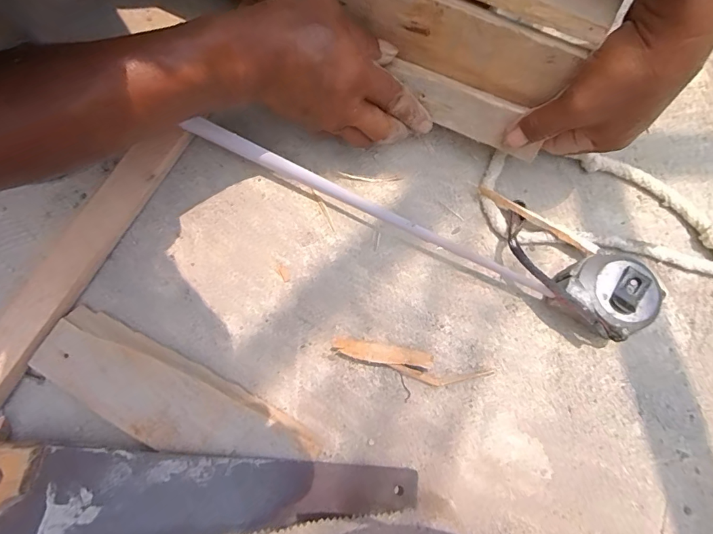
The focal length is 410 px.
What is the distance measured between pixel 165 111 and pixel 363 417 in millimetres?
251

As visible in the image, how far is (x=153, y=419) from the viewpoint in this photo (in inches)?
11.87

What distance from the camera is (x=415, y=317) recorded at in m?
0.33

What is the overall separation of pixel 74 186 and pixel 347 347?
28.5 cm

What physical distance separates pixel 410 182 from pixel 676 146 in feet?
0.80

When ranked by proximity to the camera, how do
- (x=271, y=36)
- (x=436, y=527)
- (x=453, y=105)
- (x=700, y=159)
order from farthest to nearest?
(x=700, y=159) > (x=453, y=105) > (x=436, y=527) > (x=271, y=36)

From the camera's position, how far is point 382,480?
11.28 inches

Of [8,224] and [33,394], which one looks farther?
[8,224]

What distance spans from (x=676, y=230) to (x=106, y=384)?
18.74 inches

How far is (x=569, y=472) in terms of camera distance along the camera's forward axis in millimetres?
302

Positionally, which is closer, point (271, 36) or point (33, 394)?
point (271, 36)

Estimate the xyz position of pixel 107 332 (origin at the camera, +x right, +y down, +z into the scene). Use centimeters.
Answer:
(-19.4, 5.1, 32.3)

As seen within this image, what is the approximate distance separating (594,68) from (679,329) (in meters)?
0.22

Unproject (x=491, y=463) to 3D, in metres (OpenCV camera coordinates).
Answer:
(0.100, 0.145, 0.304)

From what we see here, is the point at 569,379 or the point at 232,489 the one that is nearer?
the point at 232,489

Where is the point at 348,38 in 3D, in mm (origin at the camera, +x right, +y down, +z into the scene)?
(-5, -151, 274)

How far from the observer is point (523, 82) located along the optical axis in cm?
29.7

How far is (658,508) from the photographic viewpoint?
0.29 m

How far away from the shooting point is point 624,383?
0.32 metres

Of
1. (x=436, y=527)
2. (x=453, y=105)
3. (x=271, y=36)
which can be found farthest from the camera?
(x=453, y=105)

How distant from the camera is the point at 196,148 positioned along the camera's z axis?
37.5cm

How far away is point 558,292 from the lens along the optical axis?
0.997 feet

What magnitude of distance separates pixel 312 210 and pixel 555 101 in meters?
0.20
